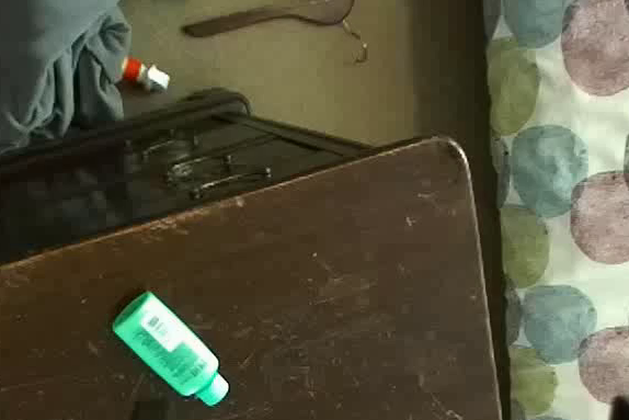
**How wide do my fingers need to spread to hold the bottle seen at (147, 326) (inches)?**
1.6 inches

**Along its longest axis, how long is the bottle seen at (147, 326) (inches)?**
4.0 inches

**camera to the bottle seen at (147, 326) distance pls
Report lengths in inches.**
22.4 inches

